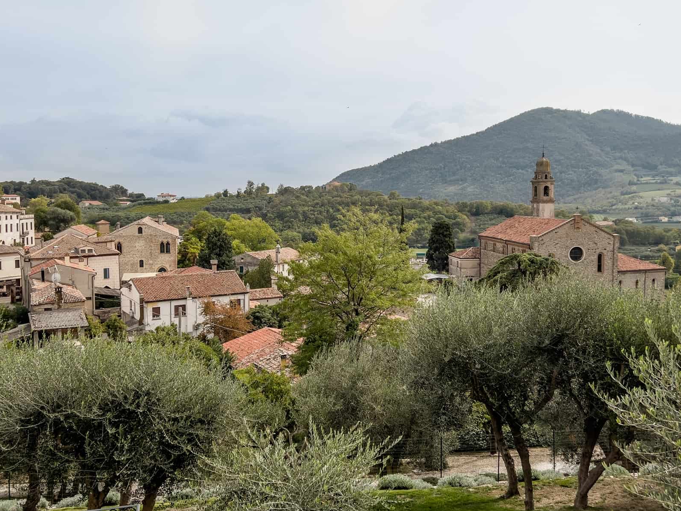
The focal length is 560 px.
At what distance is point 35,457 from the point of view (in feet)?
35.6

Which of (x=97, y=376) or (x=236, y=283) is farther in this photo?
(x=236, y=283)

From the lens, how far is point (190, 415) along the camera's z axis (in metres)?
11.4

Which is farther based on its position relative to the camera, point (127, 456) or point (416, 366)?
point (416, 366)

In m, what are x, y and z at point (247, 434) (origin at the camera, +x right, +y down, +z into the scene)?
(-2.09, 4.03, 12.52)

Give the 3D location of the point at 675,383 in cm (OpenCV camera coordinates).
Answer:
(435, 167, 747)

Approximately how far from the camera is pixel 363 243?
24.9m

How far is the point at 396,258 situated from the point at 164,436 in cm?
1534

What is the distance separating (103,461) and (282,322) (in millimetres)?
32216

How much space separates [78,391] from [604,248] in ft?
141

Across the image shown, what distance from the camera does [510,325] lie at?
12994 millimetres

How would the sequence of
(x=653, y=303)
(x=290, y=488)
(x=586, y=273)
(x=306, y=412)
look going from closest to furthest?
1. (x=290, y=488)
2. (x=653, y=303)
3. (x=306, y=412)
4. (x=586, y=273)

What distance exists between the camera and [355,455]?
40.0 ft

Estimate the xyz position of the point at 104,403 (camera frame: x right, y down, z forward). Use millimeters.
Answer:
(-4743, 2987, 11089)

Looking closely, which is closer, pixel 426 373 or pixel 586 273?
pixel 426 373

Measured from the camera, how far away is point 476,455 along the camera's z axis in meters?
20.2

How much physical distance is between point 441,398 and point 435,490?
11.5 feet

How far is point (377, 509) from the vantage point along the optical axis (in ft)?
42.1

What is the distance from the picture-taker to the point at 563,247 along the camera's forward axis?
44.5 meters

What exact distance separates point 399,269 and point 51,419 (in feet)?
56.2

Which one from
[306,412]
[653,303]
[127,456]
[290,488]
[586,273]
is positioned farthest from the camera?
[586,273]

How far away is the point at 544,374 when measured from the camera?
13.0 meters

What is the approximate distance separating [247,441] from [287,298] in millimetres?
14837
